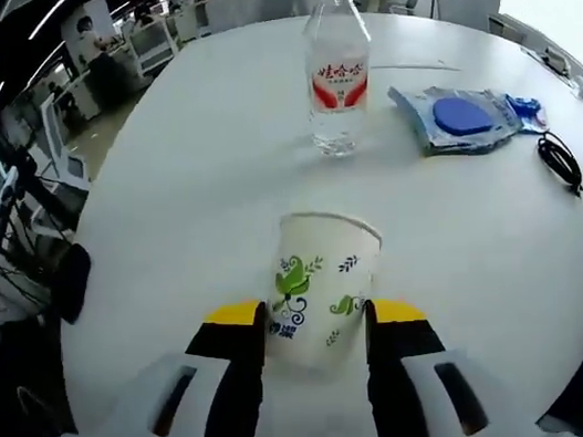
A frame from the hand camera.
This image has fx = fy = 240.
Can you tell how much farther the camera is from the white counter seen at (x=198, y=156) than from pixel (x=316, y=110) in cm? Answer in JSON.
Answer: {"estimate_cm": 8}
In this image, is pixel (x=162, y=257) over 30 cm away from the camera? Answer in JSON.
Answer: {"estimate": false}
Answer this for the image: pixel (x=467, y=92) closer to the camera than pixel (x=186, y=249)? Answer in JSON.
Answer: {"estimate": false}
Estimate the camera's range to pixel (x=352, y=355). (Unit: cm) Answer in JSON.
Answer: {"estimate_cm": 14}
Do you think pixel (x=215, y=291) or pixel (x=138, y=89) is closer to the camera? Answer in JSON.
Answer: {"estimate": "pixel (x=215, y=291)"}
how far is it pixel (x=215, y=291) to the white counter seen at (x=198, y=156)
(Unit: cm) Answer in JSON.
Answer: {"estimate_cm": 17}
